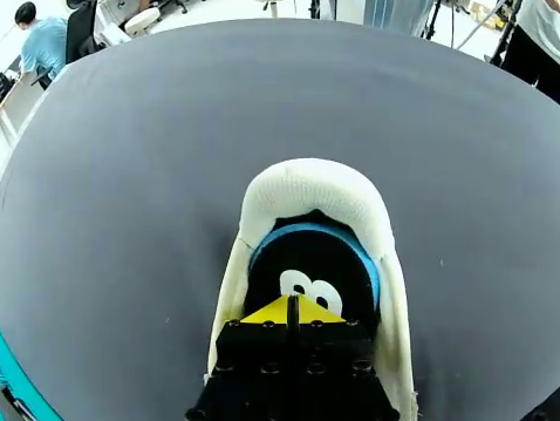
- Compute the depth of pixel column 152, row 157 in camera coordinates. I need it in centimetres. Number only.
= 22.7
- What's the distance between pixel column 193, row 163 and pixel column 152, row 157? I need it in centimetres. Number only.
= 5.3
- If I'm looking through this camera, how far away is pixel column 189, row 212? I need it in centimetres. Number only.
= 19.9
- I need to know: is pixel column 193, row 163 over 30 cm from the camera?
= No.
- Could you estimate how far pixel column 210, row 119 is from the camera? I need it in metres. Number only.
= 0.236
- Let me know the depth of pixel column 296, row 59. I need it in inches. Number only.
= 10.3
